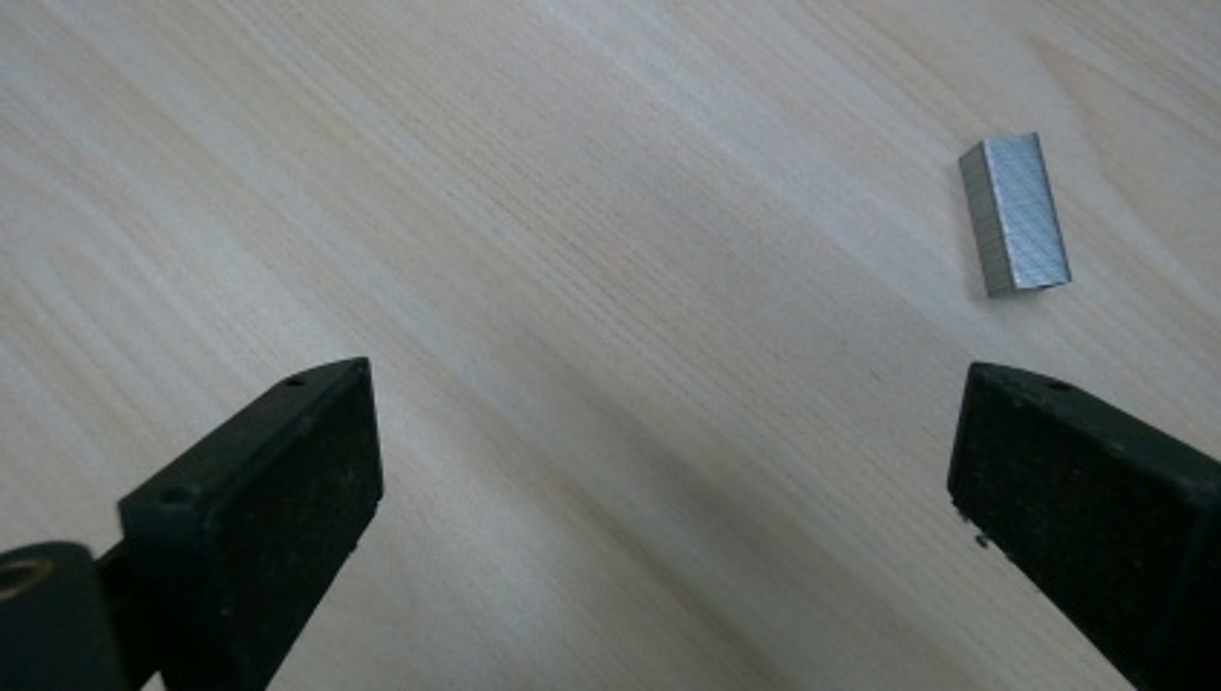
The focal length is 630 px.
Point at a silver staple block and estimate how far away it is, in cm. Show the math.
Position in the image: (1020, 240)
Opposite edges: (997, 140), (1029, 286)
Size in the image = sqrt((1029 - 997)^2 + (286 - 140)^2) = 149 px
Actual size: about 3.3 cm
Distance = focal length * actual size / size in the image = 630 * 3.3 / 149 = 14.0 cm
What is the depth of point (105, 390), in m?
0.150
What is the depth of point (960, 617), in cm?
13.3
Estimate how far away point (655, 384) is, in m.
0.142
